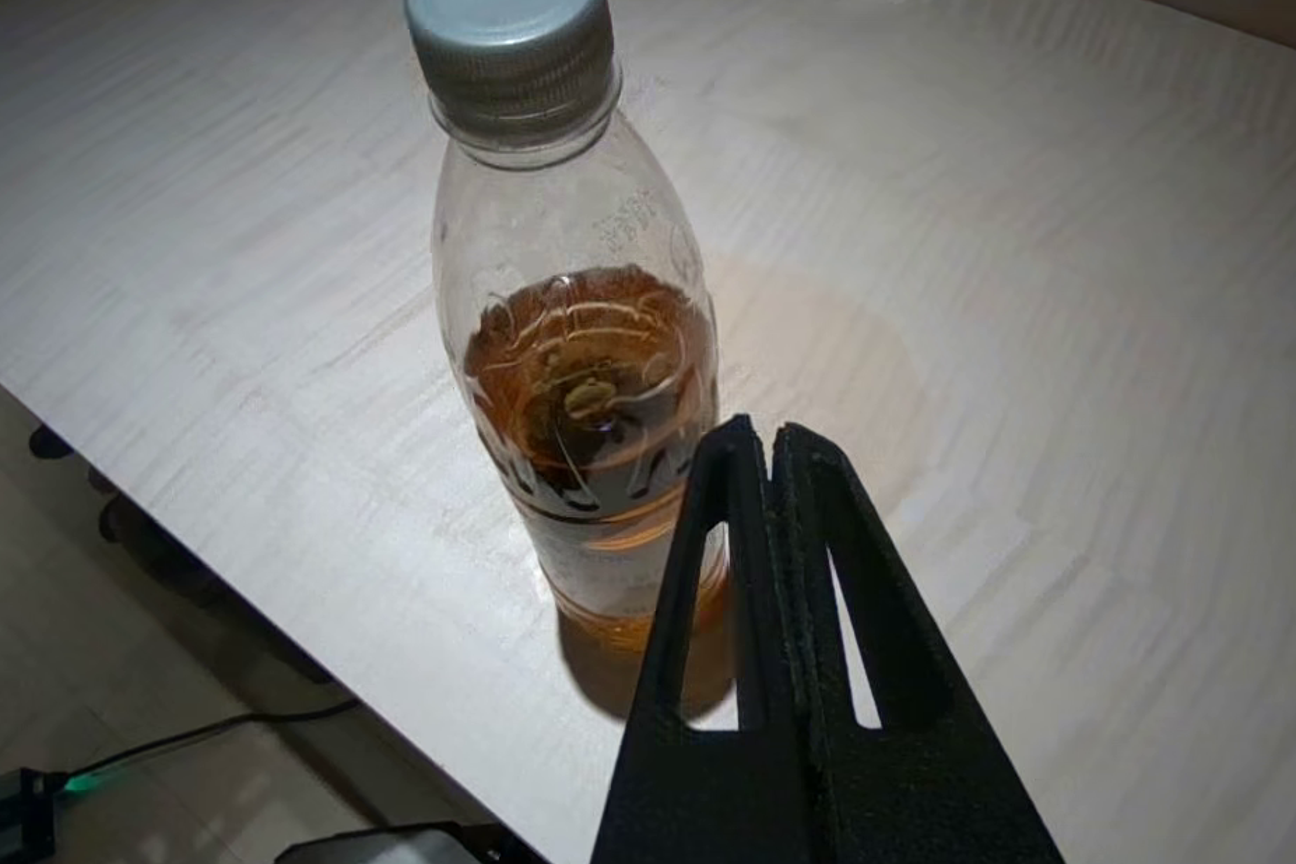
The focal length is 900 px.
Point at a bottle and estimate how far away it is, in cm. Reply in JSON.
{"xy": [568, 320], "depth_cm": 19.5}
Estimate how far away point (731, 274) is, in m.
0.412
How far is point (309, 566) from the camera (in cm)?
35.6
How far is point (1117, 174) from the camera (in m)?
0.426
